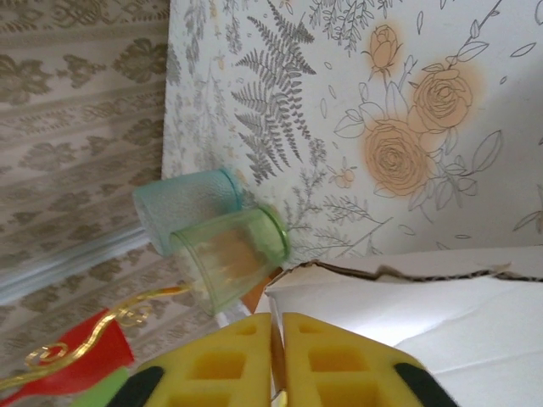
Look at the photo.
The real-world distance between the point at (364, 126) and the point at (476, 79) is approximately 65 millimeters.
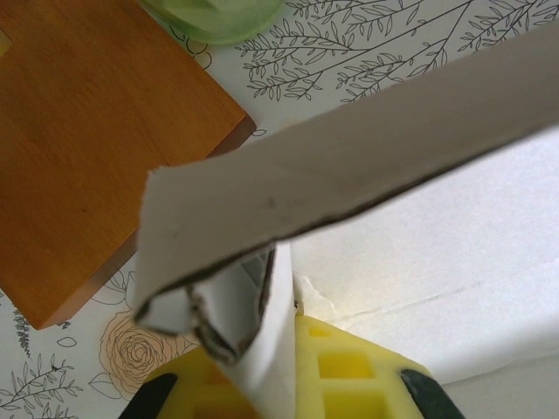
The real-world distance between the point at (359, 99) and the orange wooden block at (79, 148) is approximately 112 millimeters.
